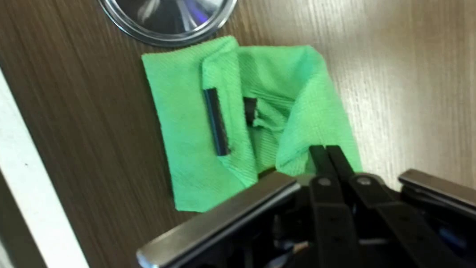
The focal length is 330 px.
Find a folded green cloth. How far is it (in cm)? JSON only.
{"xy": [233, 119], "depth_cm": 23.2}
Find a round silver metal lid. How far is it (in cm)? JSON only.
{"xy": [167, 5], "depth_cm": 23.0}
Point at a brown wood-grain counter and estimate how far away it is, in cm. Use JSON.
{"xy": [434, 82], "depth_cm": 27.3}
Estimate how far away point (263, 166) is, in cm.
25.2
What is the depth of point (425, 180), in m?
0.125
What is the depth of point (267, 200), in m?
0.111
